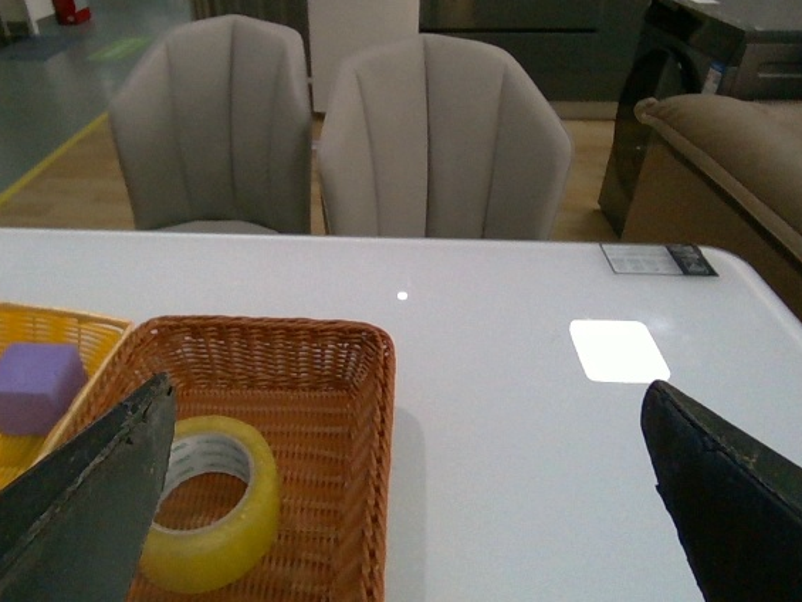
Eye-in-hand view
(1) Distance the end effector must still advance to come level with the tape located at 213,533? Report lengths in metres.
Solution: 0.154
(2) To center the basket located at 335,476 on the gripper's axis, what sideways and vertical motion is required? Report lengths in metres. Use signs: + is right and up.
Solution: -0.031, -0.315
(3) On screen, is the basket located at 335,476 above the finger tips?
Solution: no
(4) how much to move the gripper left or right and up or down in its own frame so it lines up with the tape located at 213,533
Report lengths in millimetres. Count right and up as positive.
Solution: -105, -262
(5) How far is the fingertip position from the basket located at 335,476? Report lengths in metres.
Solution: 0.399
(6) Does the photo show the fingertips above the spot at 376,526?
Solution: yes
